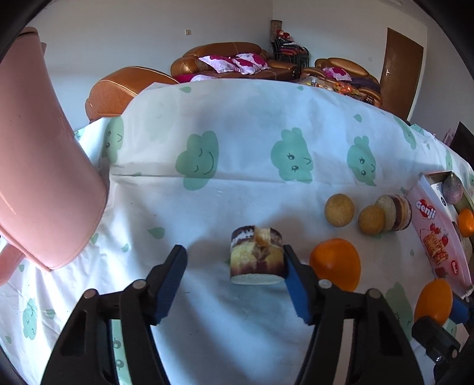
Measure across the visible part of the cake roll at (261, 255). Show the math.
Real size ≈ 3.0 cm
Edges: (230, 255), (283, 255)
Size in pixels = 283 − 230 = 53 px
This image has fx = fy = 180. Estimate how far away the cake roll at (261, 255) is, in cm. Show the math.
Distance = focal length × real size / size in pixels = 180 × 3.0 / 53 = 10.2 cm
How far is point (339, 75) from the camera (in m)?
2.168
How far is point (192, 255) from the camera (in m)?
0.120
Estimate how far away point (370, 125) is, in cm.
16.3
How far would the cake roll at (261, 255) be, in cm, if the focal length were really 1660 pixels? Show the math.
Distance = focal length × real size / size in pixels = 1660 × 3.0 / 53 = 94.0 cm
